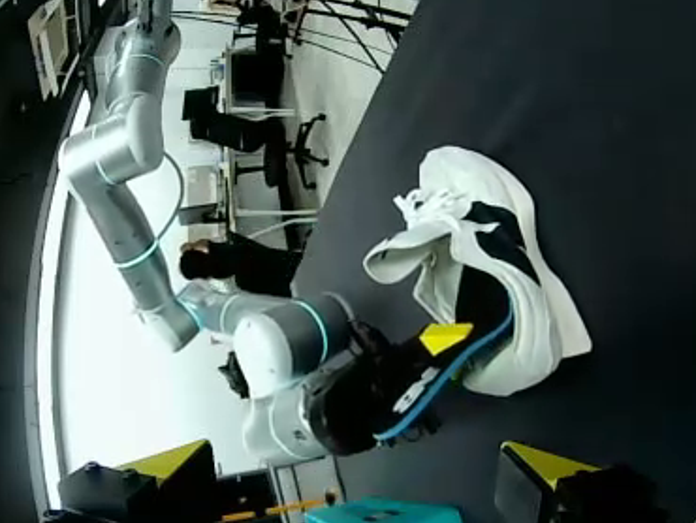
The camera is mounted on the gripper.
### Between the spot at (260, 213) and the spot at (546, 493), which is nearer the lens?
A. the spot at (546, 493) B. the spot at (260, 213)
A

### Is the spot at (382, 142) or the spot at (544, 330) the nearer one?
A. the spot at (544, 330) B. the spot at (382, 142)
A

### Roughly how far is the spot at (546, 493) from the spot at (612, 311) in the actual scene?
A. 285 millimetres B. 1095 millimetres C. 559 millimetres
A

